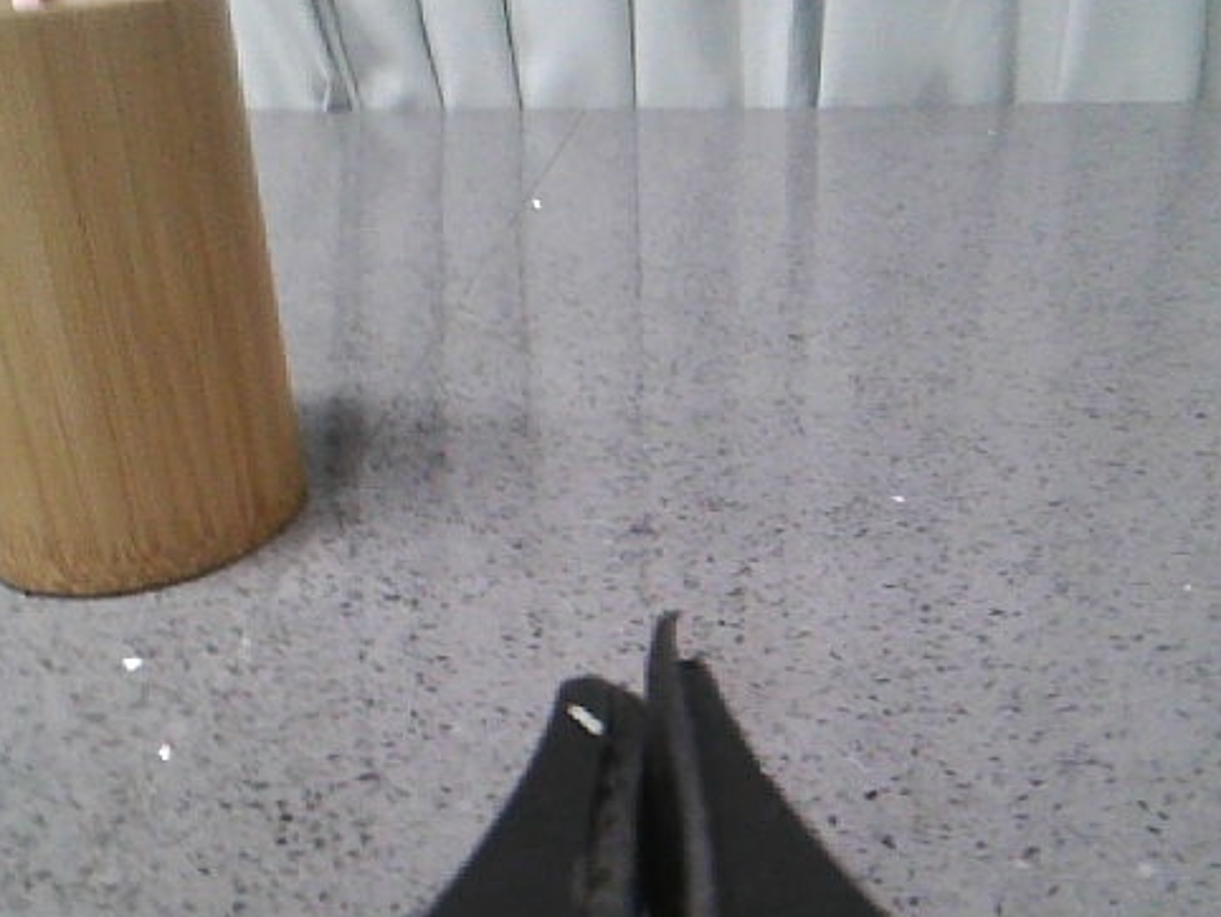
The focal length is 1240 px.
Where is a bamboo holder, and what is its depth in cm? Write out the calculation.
Position in the image: (62, 170)
Edge pixels: (28, 12), (125, 589)
Span in the image = sqrt((125 - 28)^2 + (589 - 12)^2) = 585 px
True span: about 12.7 cm
Depth = focal length * true span / span in the image = 1240 * 12.7 / 585 = 26.9 cm
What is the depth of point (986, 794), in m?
0.224
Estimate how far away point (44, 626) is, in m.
0.283
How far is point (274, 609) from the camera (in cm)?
28.6
